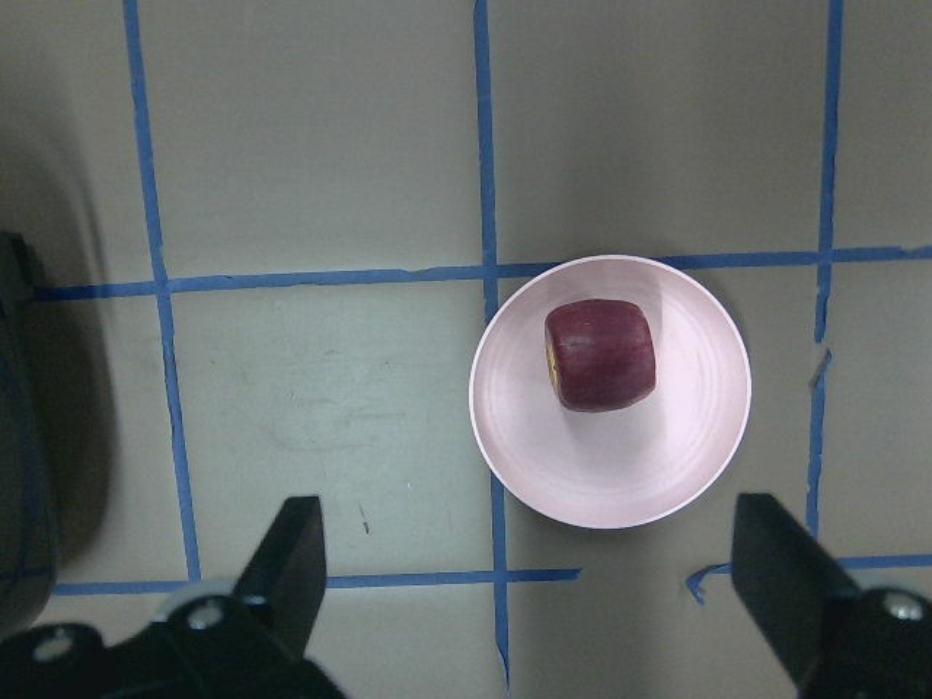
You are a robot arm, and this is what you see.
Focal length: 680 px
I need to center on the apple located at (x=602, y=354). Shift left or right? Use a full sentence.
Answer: From the hand's current position, the apple located at (x=602, y=354) is to the right.
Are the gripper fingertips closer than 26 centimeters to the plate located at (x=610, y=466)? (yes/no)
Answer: No
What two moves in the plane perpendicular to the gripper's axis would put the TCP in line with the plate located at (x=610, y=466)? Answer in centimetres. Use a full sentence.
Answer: The alignment correction needed for the plate located at (x=610, y=466) in the gripper's frame is 7.9 centimeters right and 11.7 centimeters down.
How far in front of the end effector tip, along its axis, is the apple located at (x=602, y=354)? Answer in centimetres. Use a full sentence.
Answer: Counting only the direction the gripper points, the apple located at (x=602, y=354) is ahead of the jaw tips by 24.8 centimeters.
